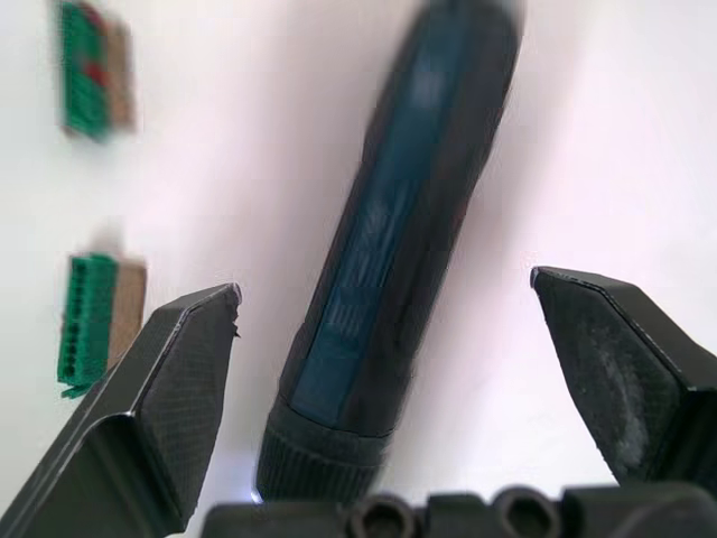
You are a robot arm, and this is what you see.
How far away does the surface at 382,450 sit from the point where this was shot in m? No need to be exact. Leave out the unit.
0.12
How far is the surface at 590,36 from me, looking through this camera in m? No need to be exact. Leave out the unit.
0.13
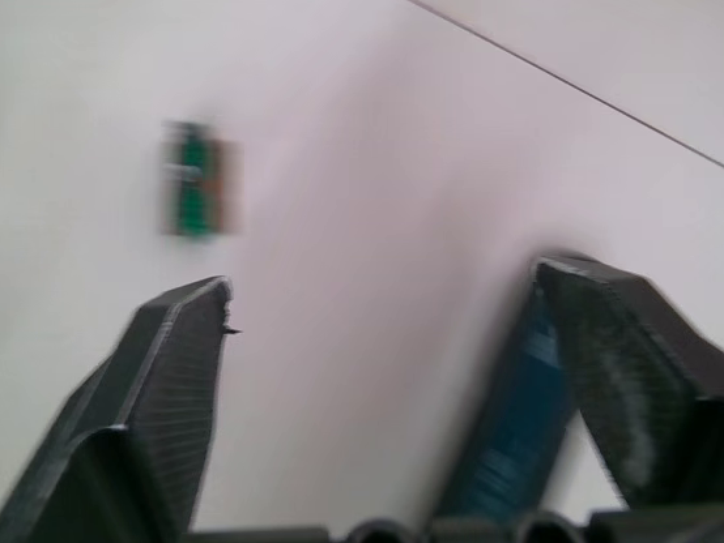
How far away does the surface at 603,370 sit from the point where this was shot in m? No need to be exact. Leave out the unit.
0.08
How far is the surface at 622,456 from me, looking through this camera in m? No need to be exact. Leave out the unit.
0.07
